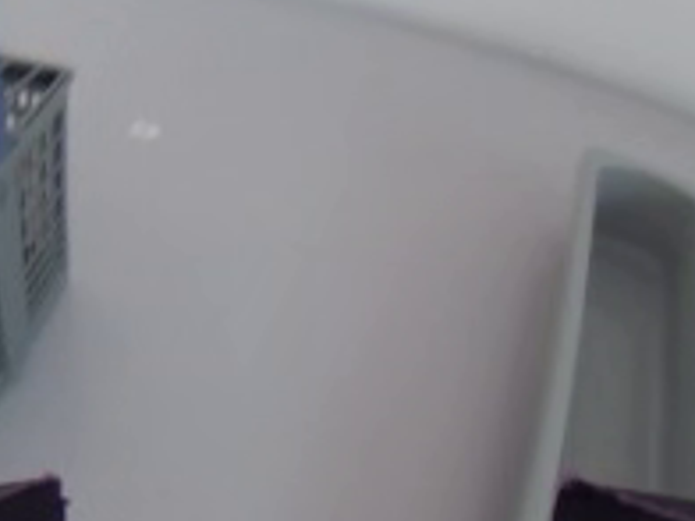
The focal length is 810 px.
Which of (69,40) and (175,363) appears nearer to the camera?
(175,363)

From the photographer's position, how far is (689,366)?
0.40 m

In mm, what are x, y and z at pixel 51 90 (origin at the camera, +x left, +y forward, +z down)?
(121, 312, -71)

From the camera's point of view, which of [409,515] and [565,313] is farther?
[565,313]

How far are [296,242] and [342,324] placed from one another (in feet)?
0.22

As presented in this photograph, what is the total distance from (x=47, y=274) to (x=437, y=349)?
20.0cm

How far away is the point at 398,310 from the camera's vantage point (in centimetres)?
43.2

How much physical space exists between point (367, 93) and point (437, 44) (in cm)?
13.6

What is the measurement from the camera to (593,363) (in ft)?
1.40

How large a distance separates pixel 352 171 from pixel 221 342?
0.580 feet

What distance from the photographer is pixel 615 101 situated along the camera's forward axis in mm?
694

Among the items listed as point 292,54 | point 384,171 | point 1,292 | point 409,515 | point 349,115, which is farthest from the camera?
point 292,54

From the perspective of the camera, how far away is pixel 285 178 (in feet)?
1.65

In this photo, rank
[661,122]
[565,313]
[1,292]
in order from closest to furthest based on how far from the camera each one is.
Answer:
[1,292] < [565,313] < [661,122]

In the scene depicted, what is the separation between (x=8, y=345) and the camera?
32.7cm

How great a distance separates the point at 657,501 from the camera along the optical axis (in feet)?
0.27

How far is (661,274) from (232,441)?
29.9cm

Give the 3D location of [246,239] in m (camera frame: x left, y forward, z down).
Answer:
(0.057, 0.452, -0.012)

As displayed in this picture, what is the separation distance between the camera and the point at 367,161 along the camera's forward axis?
0.54 meters

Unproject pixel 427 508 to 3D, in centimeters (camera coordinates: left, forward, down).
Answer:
(-3.5, 34.0, 10.8)

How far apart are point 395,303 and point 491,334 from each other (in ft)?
0.18

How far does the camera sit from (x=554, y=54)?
0.72 meters

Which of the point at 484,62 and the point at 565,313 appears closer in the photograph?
the point at 565,313
